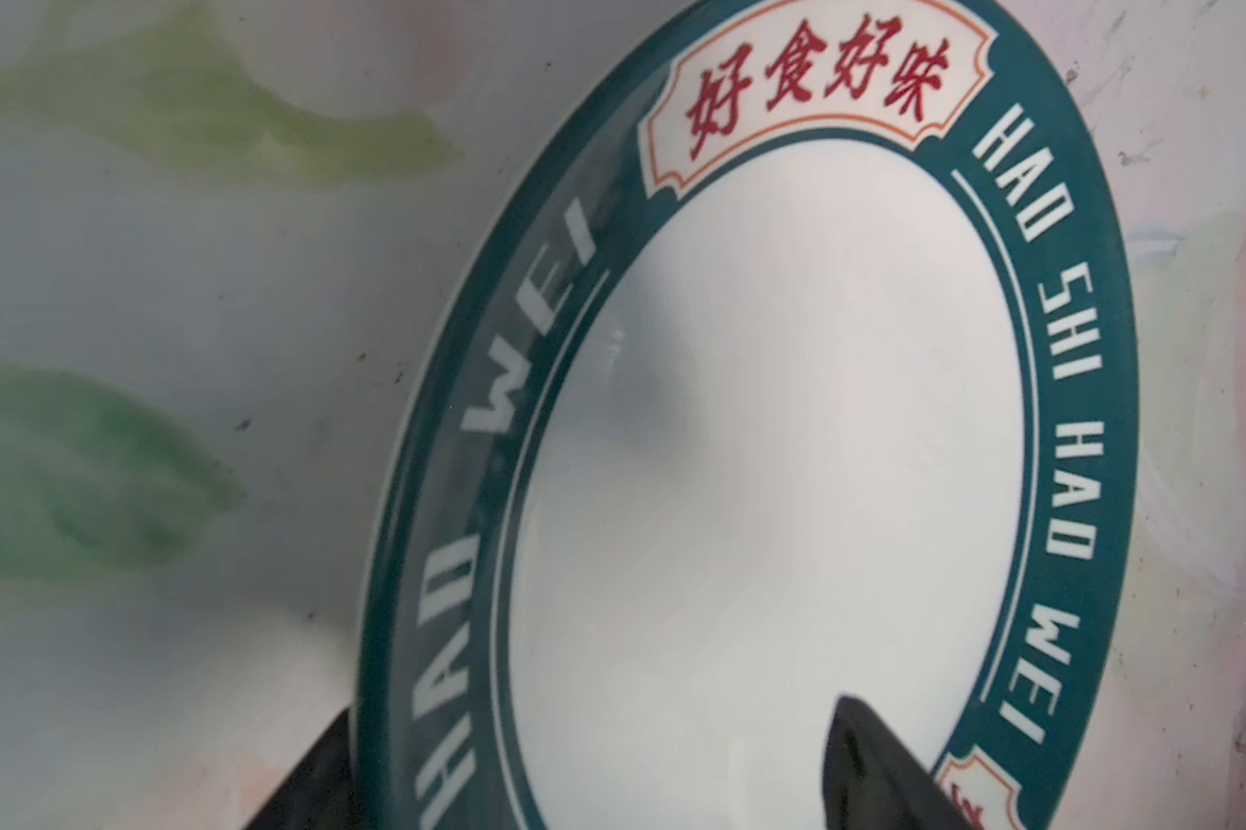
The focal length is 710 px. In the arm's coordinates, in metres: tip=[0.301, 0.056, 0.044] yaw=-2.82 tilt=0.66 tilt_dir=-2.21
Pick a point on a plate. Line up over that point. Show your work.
Plate: at (764, 466)
Going straight down, the gripper lands at: (508, 646)
Offset right in the image ≈ 0.059 m
Offset up in the image ≈ 0.016 m
Image right, in the arm's axes = (cos(yaw), sin(yaw)) = (cos(-2.82), sin(-2.82)) = (-0.949, -0.316)
Image up, in the arm's axes = (-sin(yaw), cos(yaw)) = (0.316, -0.949)
Move = offset right · image right + offset up · image up = 0.059 · (-0.949, -0.316) + 0.016 · (0.316, -0.949) = (-0.051, -0.034) m
New position = tip + move = (0.301, 0.056) + (-0.051, -0.034) = (0.250, 0.022) m
Length of the move = √((-0.051)² + (-0.034)²) = 0.061 m
Lined up before the move (within 0.02 m)? 0.061 ≥ 0.02, so no
